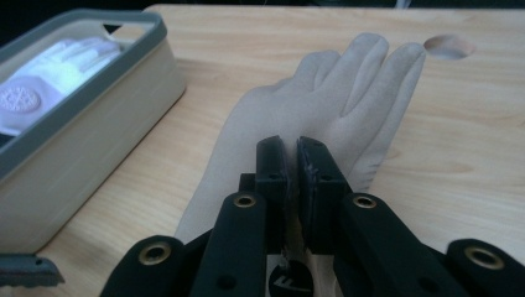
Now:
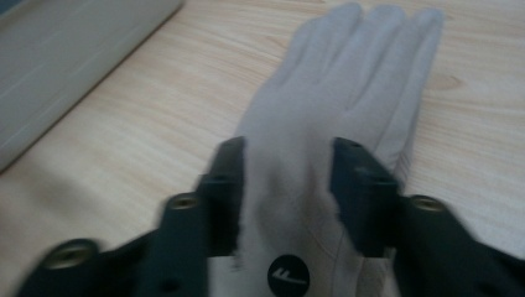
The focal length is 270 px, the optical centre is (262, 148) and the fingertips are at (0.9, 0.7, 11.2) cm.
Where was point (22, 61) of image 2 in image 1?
[70, 156]
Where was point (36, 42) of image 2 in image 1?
[80, 141]
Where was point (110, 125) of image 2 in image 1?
[134, 199]
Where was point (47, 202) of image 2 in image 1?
[86, 264]
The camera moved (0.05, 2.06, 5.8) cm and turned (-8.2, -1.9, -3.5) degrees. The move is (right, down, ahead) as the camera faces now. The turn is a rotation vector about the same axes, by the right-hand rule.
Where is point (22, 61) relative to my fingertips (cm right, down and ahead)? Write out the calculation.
In image 1: (70, 156)
Lens distortion: small
Corrected for the turn = (70, 156) rotated by (8.2, 1.9, 3.5) degrees = (83, 106)
Disparity in x = 83 - 22 = 61 px
Pixels from centre = 83 - 262 = -179 px
Depth = (focal length · move right - pixels from centre · move ahead) / disparity = (270 · 0.05 - (-179) · 5.8) / 61 = (13.5 - (-1038.2)) / 61 = 1051.7 / 61 = 17.2 cm
Right of the camera = (x - centre x) · depth / focal length = (22 - 262) · 17.2 / 270 = -15.3 cm
Down from the camera = (y - centre y) · depth / focal length = (61 - 148) · 17.2 / 270 = -5.5 cm
Offset = (right, down, depth) - fingertips = (-15.3, -5.5, 17.2) - (0.9, 0.7, 11.2) = (-16.2, -6.2, 6.0) cm
Between the fingers? no
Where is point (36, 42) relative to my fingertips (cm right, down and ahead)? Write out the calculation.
In image 1: (80, 141)
Lens distortion: small
Corrected for the turn = (80, 141) rotated by (8.2, 1.9, 3.5) degrees = (92, 92)
Disparity in x = 92 - 36 = 56 px
Pixels from centre = 92 - 262 = -170 px
Depth = (focal length · move right - pixels from centre · move ahead) / disparity = (270 · 0.05 - (-170) · 5.8) / 56 = (13.5 - (-986)) / 56 = 999.5 / 56 = 17.8 cm
Right of the camera = (x - centre x) · depth / focal length = (36 - 262) · 17.8 / 270 = -14.9 cm
Down from the camera = (y - centre y) · depth / focal length = (42 - 148) · 17.8 / 270 = -7.0 cm
Offset = (right, down, depth) - fingertips = (-14.9, -7.0, 17.8) - (0.9, 0.7, 11.2) = (-15.8, -7.7, 6.6) cm
Between the fingers? no
